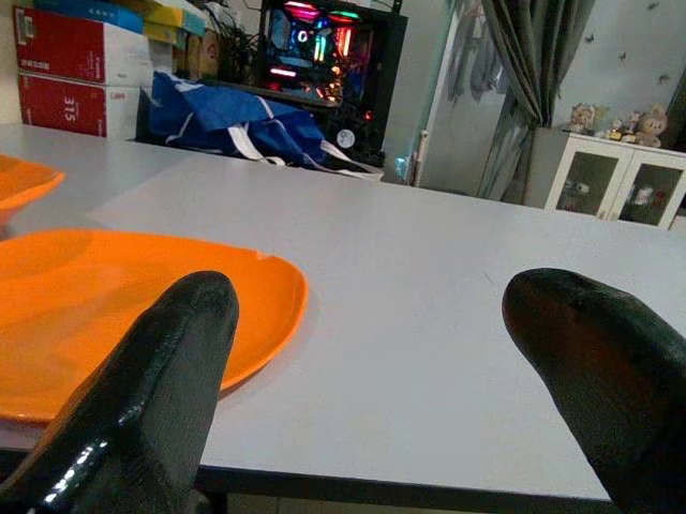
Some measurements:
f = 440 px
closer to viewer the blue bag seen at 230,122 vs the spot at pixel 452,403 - the spot at pixel 452,403
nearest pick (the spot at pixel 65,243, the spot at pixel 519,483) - the spot at pixel 519,483
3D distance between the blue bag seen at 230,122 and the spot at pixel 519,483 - 0.851 m
